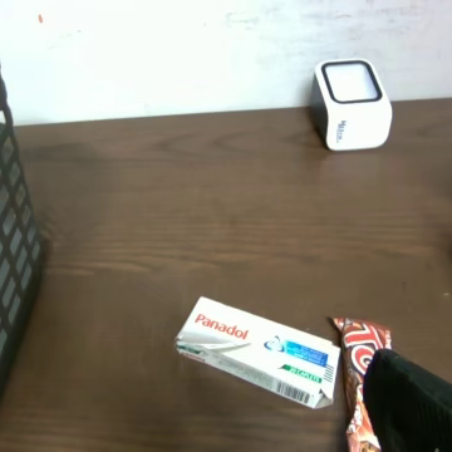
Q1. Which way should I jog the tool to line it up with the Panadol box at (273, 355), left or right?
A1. Right

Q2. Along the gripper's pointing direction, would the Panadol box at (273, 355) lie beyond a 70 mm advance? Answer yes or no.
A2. Yes

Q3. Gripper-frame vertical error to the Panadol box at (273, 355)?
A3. 167 mm down

